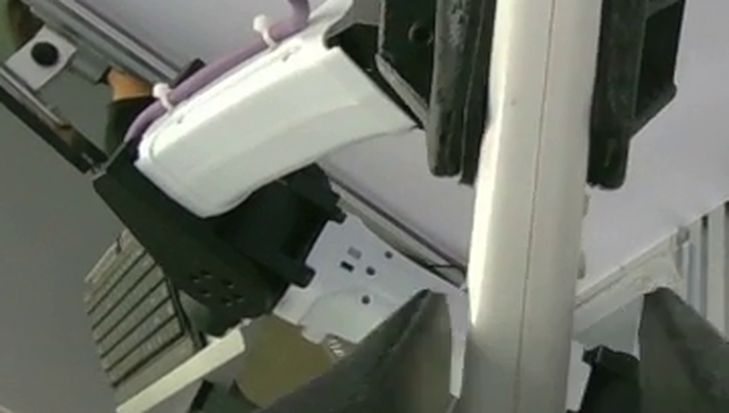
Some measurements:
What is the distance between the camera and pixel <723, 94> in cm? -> That's 72.9 centimetres.
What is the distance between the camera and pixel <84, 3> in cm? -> That's 89.3 centimetres.
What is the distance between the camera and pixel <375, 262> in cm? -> That's 53.5 centimetres.
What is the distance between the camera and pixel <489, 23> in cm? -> That's 14.7 centimetres.
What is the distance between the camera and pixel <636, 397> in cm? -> That's 55.4 centimetres.
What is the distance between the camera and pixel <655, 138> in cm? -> That's 78.5 centimetres.
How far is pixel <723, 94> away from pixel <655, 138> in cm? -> Around 8.1 centimetres.
